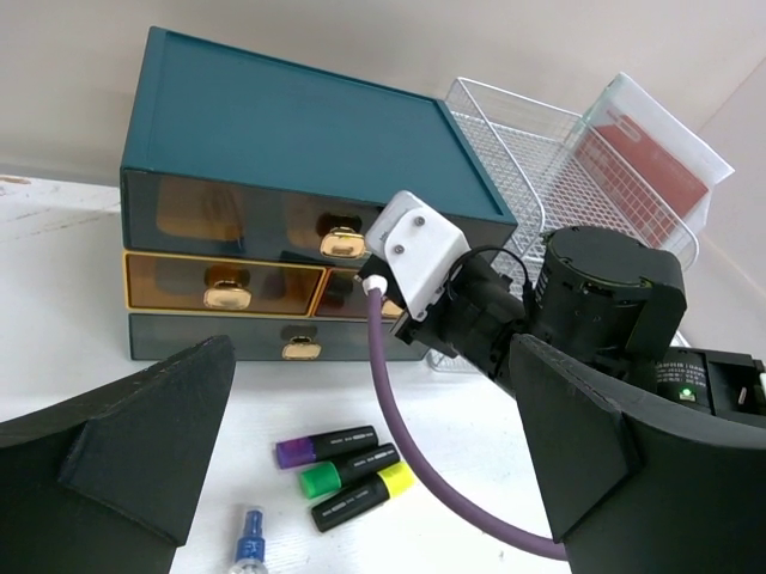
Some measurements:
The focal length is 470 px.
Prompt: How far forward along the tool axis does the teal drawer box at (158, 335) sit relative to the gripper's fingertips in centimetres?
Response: roughly 16.2 cm

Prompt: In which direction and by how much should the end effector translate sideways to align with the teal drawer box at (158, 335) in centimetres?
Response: left by 20.6 cm

